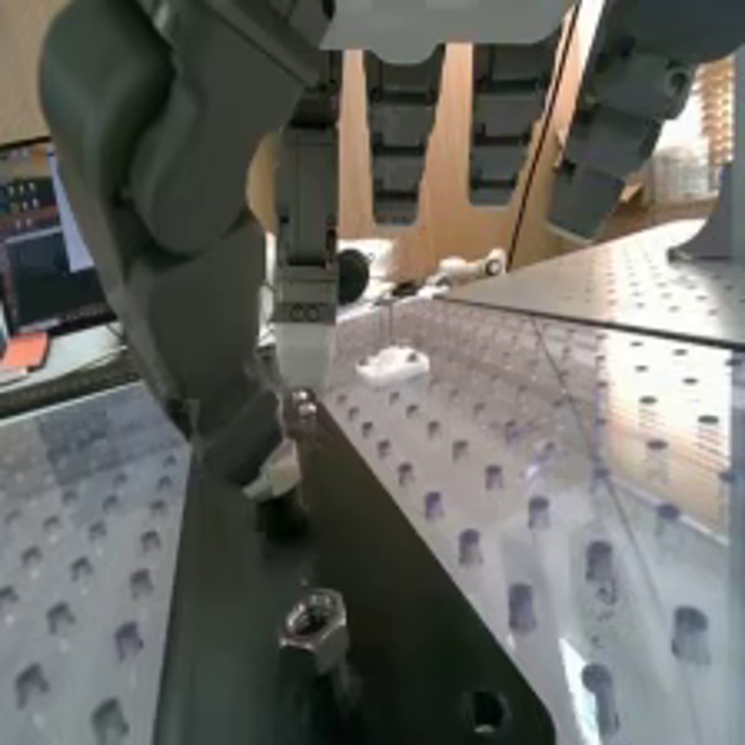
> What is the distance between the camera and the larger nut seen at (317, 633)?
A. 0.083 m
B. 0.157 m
A.
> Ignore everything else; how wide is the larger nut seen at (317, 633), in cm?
1.2 cm
